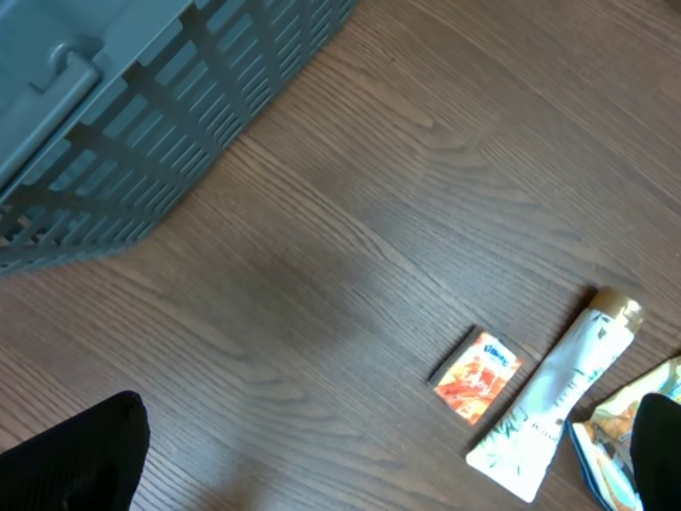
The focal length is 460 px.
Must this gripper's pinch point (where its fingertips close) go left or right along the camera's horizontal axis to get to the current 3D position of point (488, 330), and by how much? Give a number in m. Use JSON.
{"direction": "right", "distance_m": 0.137}

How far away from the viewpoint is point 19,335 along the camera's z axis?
44.3 centimetres

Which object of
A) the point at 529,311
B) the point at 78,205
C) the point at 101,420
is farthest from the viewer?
the point at 529,311

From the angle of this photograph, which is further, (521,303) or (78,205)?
(521,303)

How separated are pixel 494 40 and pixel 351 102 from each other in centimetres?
15.9

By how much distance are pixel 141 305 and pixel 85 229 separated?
5.81 inches

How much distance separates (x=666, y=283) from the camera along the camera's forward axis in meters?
0.439

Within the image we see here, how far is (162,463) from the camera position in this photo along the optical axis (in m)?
0.439

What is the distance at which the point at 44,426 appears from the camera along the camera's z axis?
44.1 centimetres

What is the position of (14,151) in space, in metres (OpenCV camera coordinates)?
(-0.129, -0.042, 0.196)

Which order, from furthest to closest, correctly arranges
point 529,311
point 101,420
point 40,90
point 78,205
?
point 529,311 > point 78,205 > point 40,90 > point 101,420

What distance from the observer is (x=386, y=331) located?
0.441 m

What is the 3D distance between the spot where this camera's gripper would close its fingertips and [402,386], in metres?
0.360

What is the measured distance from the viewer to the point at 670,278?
439 millimetres

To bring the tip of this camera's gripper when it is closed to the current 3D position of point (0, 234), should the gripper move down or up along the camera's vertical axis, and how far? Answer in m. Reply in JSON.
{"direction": "up", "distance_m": 0.044}

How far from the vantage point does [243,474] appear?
0.438 metres

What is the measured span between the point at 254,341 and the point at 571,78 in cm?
40.8

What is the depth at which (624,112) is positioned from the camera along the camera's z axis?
0.445m

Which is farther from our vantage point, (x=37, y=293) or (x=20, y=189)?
(x=37, y=293)

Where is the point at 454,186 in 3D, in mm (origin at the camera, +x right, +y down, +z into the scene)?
(112, -67, 444)

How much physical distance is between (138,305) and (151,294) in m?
0.015

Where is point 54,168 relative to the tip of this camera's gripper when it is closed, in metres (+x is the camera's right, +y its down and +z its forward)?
(-0.140, -0.074, 0.130)

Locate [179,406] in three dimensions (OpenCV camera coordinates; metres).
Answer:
(-0.148, 0.140, 0.441)

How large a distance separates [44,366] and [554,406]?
0.466 meters

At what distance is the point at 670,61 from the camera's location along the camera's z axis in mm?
447

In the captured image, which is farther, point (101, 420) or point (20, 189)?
point (20, 189)

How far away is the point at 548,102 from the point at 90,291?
476 mm
